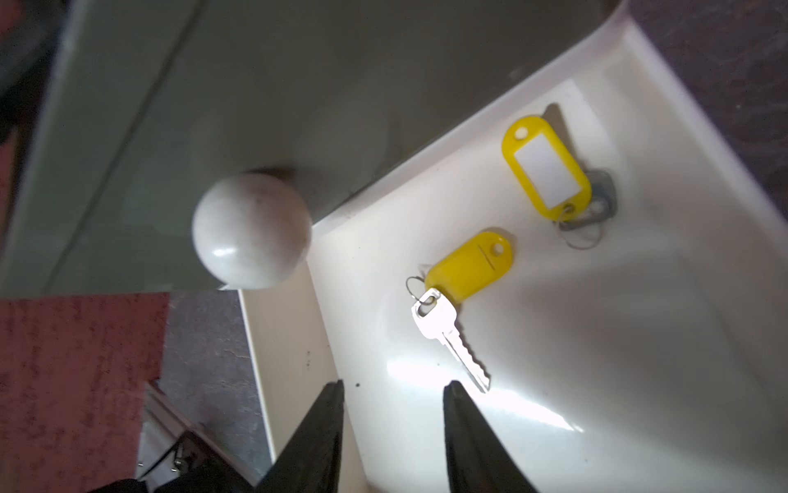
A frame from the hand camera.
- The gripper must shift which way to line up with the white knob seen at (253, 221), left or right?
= left
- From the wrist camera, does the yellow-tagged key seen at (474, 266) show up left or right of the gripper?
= right
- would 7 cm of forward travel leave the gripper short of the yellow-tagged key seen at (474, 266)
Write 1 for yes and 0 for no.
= 0
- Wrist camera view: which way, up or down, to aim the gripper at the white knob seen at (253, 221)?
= up
